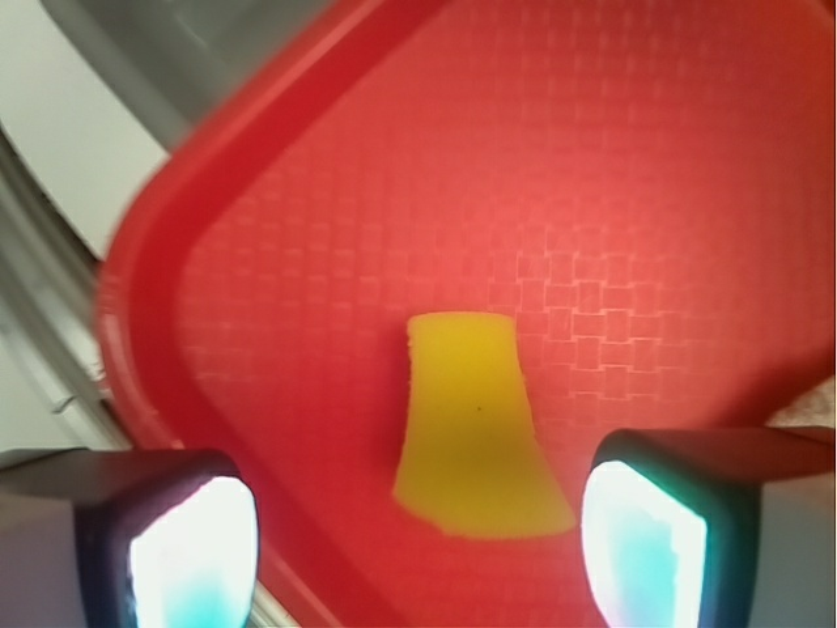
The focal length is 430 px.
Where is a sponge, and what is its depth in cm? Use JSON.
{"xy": [474, 433], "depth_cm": 9.9}
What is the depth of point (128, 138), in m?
0.14
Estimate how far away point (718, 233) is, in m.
0.12
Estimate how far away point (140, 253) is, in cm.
12.1
